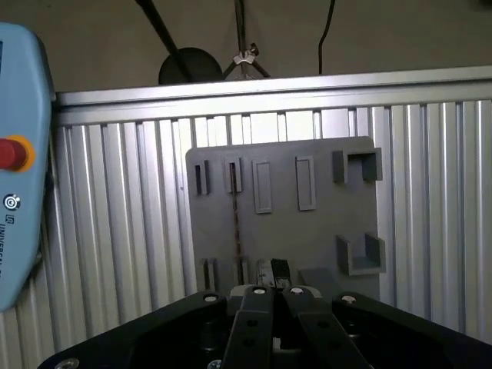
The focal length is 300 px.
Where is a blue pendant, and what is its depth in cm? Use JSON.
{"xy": [19, 185], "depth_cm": 30.2}
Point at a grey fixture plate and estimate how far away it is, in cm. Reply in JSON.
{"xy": [307, 231], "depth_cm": 33.7}
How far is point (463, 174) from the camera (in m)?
0.340
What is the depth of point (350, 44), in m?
1.111
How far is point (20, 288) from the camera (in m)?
0.319
